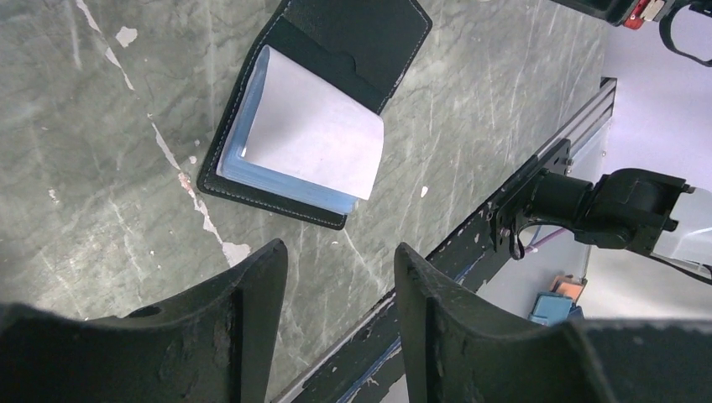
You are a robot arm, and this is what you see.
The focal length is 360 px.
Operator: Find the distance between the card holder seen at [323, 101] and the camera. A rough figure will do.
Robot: 21 centimetres
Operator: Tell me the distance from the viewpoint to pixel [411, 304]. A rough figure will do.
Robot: 10 centimetres
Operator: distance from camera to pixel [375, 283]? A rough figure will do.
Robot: 32 centimetres
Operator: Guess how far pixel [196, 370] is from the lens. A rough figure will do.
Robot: 7 centimetres
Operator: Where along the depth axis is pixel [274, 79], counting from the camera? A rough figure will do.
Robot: 18 centimetres
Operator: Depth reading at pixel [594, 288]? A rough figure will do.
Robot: 100 centimetres
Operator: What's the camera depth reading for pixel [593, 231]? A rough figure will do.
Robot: 40 centimetres
